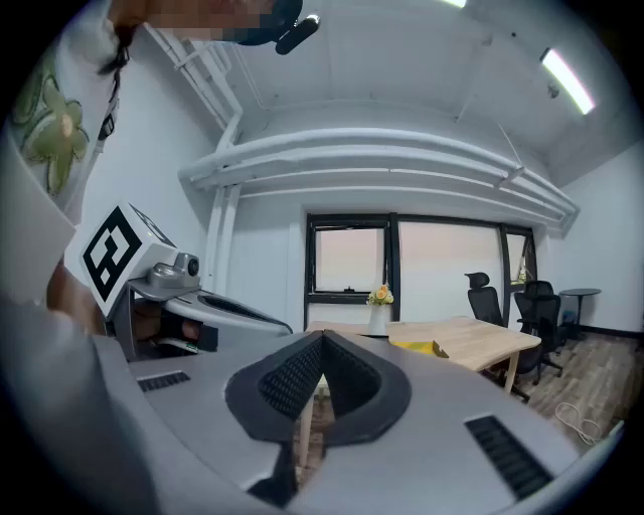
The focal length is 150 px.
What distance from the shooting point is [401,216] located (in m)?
1.59

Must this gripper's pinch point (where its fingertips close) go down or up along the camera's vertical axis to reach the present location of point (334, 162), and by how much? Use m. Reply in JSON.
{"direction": "up", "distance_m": 0.799}

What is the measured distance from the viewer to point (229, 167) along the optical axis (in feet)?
3.81

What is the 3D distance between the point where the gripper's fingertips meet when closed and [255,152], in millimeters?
1290

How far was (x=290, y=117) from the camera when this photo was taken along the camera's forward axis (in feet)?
4.67

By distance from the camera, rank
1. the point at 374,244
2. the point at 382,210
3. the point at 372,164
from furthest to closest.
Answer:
the point at 374,244
the point at 382,210
the point at 372,164

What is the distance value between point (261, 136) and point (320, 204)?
3.747 feet

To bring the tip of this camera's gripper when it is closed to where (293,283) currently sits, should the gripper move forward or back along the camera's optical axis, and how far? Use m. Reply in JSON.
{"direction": "forward", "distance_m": 1.222}

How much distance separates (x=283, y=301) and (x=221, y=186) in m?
1.31

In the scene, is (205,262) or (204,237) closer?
(205,262)

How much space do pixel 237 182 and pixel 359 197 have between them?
3.867 feet

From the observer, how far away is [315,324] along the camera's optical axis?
1.16m

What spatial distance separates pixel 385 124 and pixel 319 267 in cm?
182.2

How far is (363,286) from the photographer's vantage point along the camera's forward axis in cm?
170.8

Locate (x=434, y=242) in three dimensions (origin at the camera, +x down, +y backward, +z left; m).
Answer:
(-0.153, -1.556, -1.303)

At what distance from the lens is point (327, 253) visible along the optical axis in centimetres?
177.1

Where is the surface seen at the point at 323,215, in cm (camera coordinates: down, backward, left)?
(-45.3, -167.4, 0.1)

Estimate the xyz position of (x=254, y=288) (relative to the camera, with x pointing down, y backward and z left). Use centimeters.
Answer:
(31.0, -136.3, 66.6)

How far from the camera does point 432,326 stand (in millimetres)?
970

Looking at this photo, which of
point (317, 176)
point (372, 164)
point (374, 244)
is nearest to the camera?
point (372, 164)

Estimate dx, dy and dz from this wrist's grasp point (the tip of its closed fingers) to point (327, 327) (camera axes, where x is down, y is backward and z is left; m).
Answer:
(0.492, -0.983, -0.037)

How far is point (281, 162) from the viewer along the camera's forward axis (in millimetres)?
1101

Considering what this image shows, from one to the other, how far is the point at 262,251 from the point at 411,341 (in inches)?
55.06

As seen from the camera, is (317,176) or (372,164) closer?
(372,164)

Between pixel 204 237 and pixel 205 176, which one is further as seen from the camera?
pixel 204 237

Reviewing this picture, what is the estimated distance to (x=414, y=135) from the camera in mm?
797

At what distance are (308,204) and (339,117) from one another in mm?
1119
